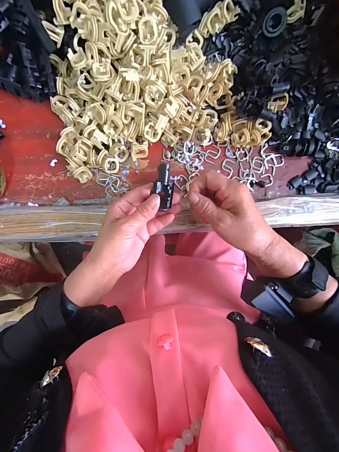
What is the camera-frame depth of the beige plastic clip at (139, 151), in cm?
30.7
